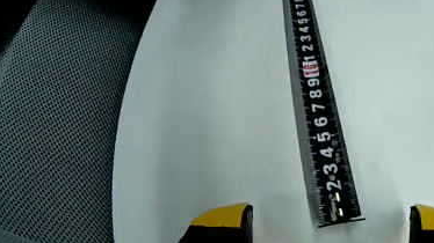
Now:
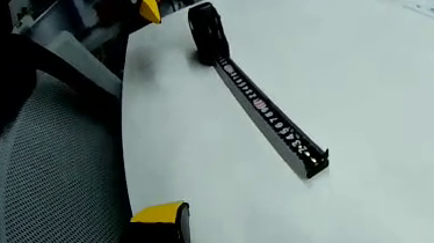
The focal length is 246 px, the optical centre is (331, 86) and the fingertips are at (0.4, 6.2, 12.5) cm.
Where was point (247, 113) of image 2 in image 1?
[290, 71]
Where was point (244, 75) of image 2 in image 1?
[310, 8]
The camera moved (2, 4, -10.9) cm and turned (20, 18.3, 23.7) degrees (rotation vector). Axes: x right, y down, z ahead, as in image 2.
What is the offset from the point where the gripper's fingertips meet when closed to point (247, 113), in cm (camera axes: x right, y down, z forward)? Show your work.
Match in image 1: (290, 71)
Lens distortion: small
With the camera's turn undone = (290, 71) rotated by (-20, -18.3, -23.7) degrees = (215, 200)
Shift in y = 200 - 113 = 87 px
Pixels from centre = 200 - 86 = 114 px
Depth = (focal length * move down - pixels from centre * move ahead) / shift = (246 * 4 - 114 * (-10.9)) / 87 = (984 - (-1242.6)) / 87 = 2226.6 / 87 = 25.6 cm
Right of the camera: about -9.1 cm
Down from the camera: about 3.0 cm
From the fingertips = (right, down, depth) - fingertips = (-9.1, 3.0, 25.6) - (0.4, 6.2, 12.5) = (-9.5, -3.2, 13.1) cm
Would the fingertips close on that exact spot? no
